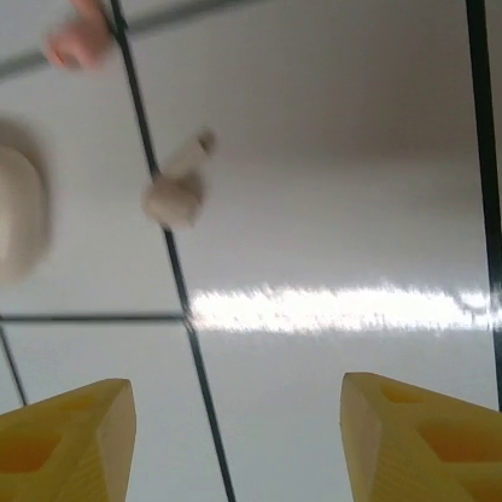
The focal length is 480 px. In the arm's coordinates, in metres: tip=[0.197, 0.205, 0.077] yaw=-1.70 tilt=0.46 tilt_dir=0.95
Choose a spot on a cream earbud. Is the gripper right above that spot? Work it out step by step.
Cream earbud: pixel (175, 191)
Spot straight below the gripper: (318, 284)
Gap right in the picture ≈ -0.045 m
Gap up in the picture ≈ 0.029 m
Picture right, in the arm's axes = (cos(yaw), sin(yaw)) = (cos(-1.70), sin(-1.70)) = (-0.129, -0.992)
Picture up, in the arm's axes = (-sin(yaw), cos(yaw)) = (0.992, -0.129)
Move = gap right × picture right + gap up × picture up = -0.045 × (-0.129, -0.992) + 0.029 × (0.992, -0.129) = (0.035, 0.041) m
Target = tip + move = (0.197, 0.205) + (0.035, 0.041) = (0.232, 0.246) m
Distance to move = √(0.035² + 0.041²) = 0.054 m
Lined up (within 0.02 m)? 0.054 ≥ 0.02, so no
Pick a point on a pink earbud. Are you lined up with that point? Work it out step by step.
Pink earbud: pixel (79, 34)
Spot straight below the gripper: (318, 284)
Gap right in the picture ≈ -0.072 m
Gap up in the picture ≈ 0.078 m
Picture right, in the arm's axes = (cos(yaw), sin(yaw)) = (cos(-1.70), sin(-1.70)) = (-0.129, -0.992)
Picture up, in the arm's axes = (-sin(yaw), cos(yaw)) = (0.992, -0.129)
Move = gap right × picture right + gap up × picture up = -0.072 × (-0.129, -0.992) + 0.078 × (0.992, -0.129) = (0.087, 0.061) m
Target = tip + move = (0.197, 0.205) + (0.087, 0.061) = (0.284, 0.266) m
Distance to move = √(0.087² + 0.061²) = 0.106 m
Lined up (within 0.02 m)? 0.106 ≥ 0.02, so no
